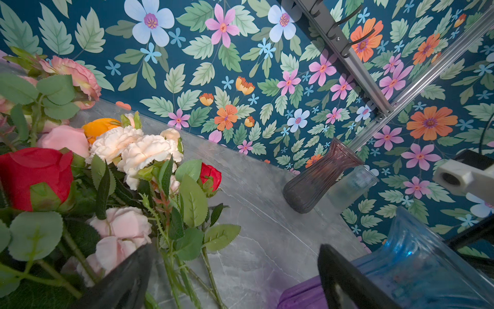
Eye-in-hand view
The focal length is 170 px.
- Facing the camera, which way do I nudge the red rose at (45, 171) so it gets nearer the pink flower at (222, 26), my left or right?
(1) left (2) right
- (1)
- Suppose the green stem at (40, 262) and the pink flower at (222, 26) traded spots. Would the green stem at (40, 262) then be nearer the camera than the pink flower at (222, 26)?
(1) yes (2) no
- (2)
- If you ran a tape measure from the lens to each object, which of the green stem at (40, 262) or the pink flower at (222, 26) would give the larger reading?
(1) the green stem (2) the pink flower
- (2)
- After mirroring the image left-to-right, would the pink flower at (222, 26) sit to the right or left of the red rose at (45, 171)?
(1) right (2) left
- (2)
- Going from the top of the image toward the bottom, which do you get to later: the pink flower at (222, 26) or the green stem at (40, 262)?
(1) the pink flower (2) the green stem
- (2)
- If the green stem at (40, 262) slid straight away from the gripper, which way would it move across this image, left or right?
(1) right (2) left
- (2)
